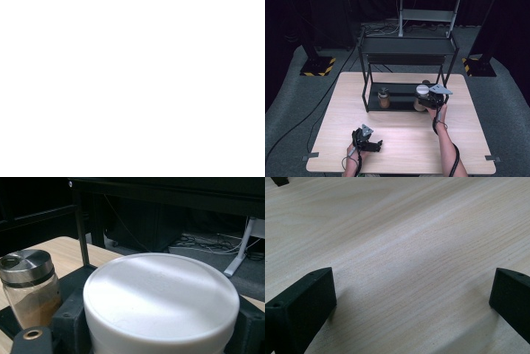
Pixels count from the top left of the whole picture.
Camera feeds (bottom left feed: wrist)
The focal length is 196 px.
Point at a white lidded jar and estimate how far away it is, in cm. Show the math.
Pixel: (161, 314)
Opposite edges: (87, 322), (235, 322)
Apparent span = 235 - 87 = 148 px
Actual span ≈ 5.1 cm
Depth = focal length * actual span / apparent span = 196 * 5.1 / 148 = 6.8 cm
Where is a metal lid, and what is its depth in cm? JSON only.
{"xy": [27, 269], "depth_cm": 22.4}
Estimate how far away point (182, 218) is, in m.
1.693
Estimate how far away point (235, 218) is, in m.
1.607
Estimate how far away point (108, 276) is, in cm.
8.3
